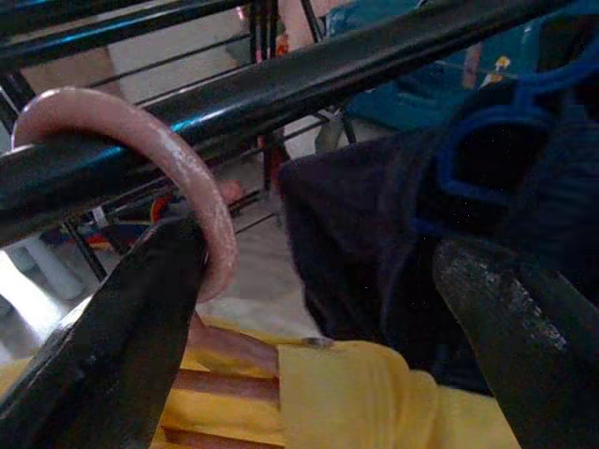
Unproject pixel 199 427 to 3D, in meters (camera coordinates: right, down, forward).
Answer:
(-0.035, 0.070, 0.131)

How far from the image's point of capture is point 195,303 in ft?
0.299

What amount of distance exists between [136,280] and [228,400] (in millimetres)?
74

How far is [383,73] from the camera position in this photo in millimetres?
137

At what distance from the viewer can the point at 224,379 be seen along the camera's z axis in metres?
0.124

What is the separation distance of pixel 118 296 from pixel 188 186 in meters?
0.024

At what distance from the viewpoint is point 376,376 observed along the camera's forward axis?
121 millimetres

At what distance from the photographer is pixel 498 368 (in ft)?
0.249

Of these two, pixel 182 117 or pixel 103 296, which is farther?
pixel 182 117

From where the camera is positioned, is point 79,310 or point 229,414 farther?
point 229,414

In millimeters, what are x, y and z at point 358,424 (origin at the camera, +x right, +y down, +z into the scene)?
(17, 61, 116)

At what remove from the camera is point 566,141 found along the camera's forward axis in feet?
0.605

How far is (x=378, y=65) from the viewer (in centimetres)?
13.4

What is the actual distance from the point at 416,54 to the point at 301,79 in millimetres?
50

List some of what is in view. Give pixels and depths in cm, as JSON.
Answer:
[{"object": "rack bar", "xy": [309, 79], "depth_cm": 12.3}]

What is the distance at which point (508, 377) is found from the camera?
0.239 ft

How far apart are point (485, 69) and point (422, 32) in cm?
59.7

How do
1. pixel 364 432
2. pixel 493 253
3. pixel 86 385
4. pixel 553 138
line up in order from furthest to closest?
pixel 553 138, pixel 364 432, pixel 493 253, pixel 86 385
